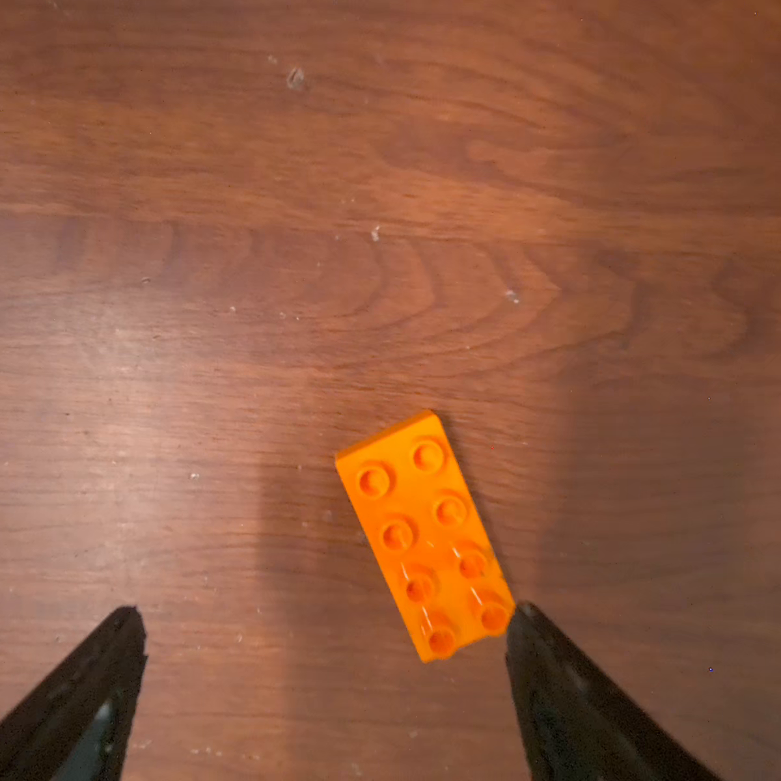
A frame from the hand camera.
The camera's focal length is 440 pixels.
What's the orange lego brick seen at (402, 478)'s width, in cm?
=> 3.1
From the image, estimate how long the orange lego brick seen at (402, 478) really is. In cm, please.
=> 6.5
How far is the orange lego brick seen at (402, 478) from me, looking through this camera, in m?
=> 0.125
